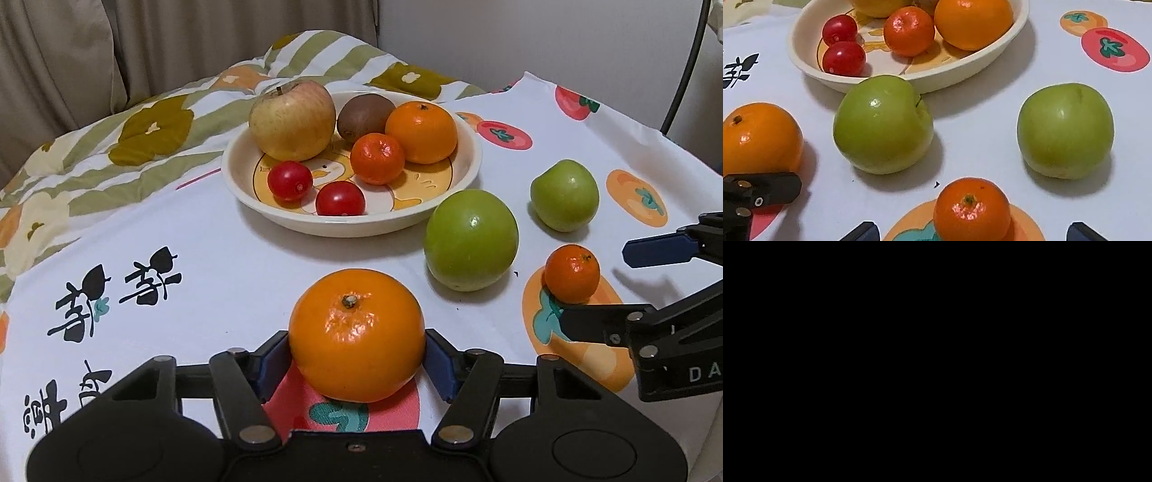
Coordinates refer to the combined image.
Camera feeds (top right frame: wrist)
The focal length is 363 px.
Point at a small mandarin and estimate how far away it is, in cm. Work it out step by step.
Position in the image: (972, 214)
Edges: (932, 215), (1011, 215)
Span in the image = 1011 − 932 = 79 px
Actual span ≈ 3.7 cm
Distance from the camera = focal length × actual span / span in the image = 363 × 3.7 / 79 = 17.0 cm
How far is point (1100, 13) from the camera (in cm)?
31.8
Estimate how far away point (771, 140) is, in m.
0.180
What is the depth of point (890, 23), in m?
0.257
